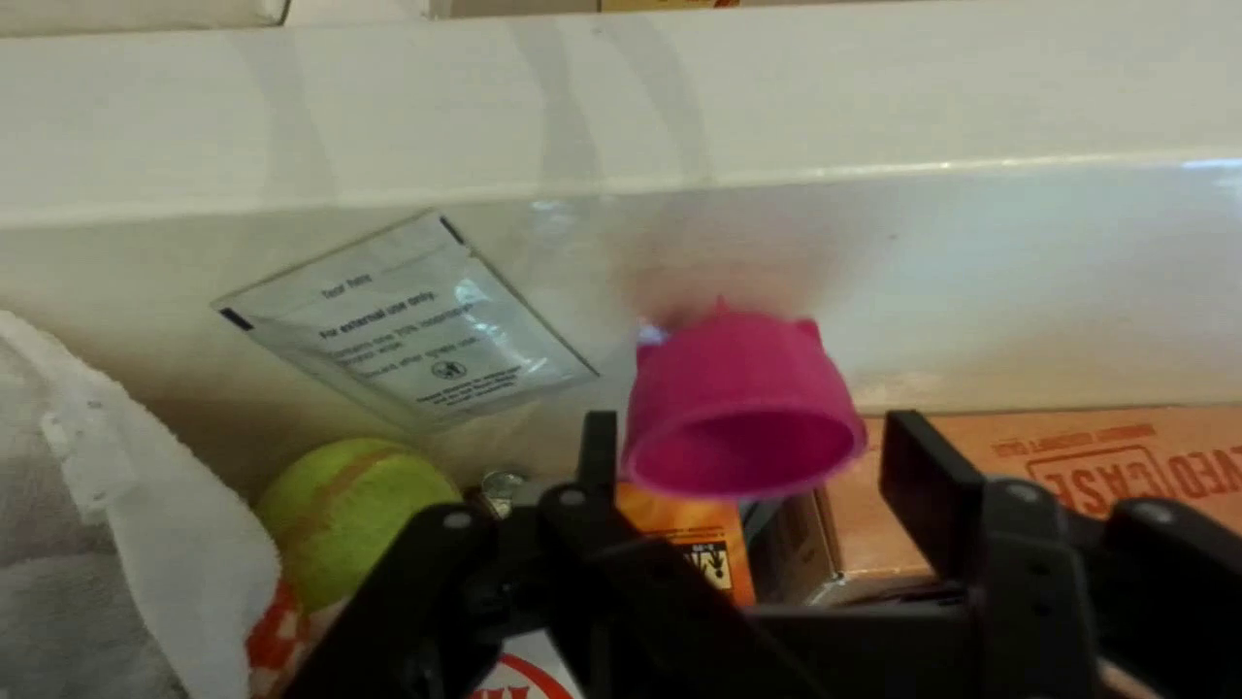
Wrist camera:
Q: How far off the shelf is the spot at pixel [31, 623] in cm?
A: 6.2
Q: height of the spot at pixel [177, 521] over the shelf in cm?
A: 4.6
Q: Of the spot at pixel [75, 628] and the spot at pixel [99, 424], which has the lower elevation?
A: spot at pixel [99, 424]
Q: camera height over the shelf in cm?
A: 11.0
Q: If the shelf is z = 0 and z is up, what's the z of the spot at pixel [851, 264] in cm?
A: 0.0
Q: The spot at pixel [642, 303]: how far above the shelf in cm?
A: 0.0
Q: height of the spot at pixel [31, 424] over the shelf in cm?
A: 2.6
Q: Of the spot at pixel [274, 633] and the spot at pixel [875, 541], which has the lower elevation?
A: spot at pixel [875, 541]
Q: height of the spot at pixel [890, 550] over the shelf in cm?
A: 4.7
